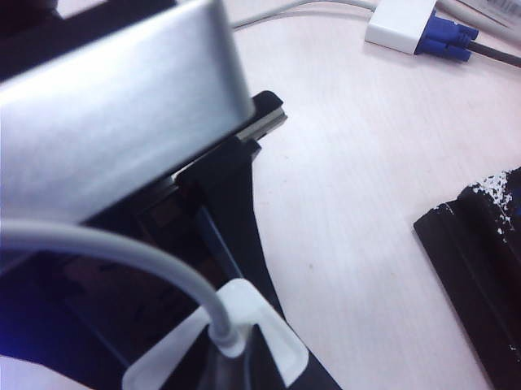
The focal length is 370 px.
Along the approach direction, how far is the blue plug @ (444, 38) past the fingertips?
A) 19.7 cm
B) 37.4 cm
A
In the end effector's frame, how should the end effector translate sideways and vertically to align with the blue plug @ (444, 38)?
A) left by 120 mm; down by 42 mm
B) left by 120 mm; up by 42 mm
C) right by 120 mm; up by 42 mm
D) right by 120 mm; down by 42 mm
C
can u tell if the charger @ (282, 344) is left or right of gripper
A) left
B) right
B
